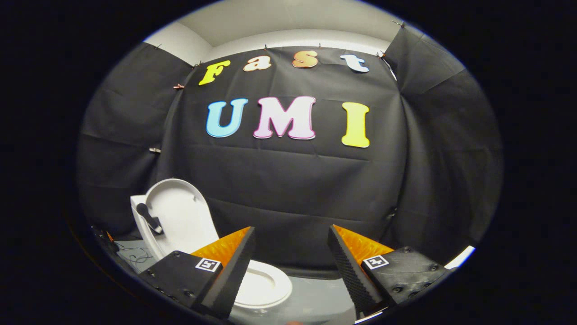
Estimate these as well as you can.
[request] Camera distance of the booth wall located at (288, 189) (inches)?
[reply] ~30.6 in
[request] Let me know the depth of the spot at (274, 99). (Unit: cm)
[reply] ~87.2 cm
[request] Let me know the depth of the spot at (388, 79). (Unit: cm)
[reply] ~78.6 cm
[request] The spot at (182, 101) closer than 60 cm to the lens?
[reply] no
